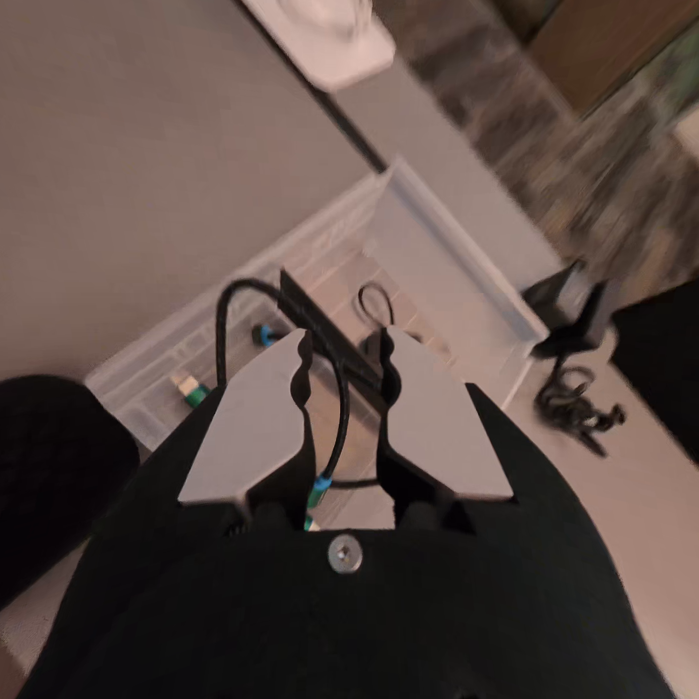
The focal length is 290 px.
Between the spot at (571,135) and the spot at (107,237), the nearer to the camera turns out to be the spot at (107,237).
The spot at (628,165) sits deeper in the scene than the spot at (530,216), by 0.50m.
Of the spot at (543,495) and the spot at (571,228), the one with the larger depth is the spot at (571,228).
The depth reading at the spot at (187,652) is 0.04m.
